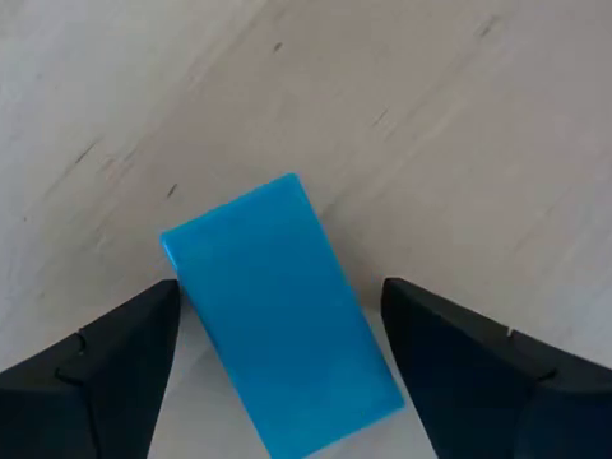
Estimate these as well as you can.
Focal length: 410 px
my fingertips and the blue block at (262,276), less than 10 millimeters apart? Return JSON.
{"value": false}
